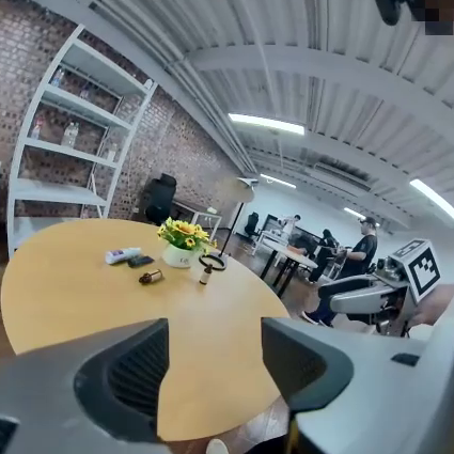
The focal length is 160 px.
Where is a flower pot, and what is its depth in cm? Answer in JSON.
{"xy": [177, 257], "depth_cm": 60.1}
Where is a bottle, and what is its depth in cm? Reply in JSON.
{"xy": [206, 275], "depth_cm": 57.0}
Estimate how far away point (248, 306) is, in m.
0.562
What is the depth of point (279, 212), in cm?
553.2
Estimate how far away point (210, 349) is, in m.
0.323
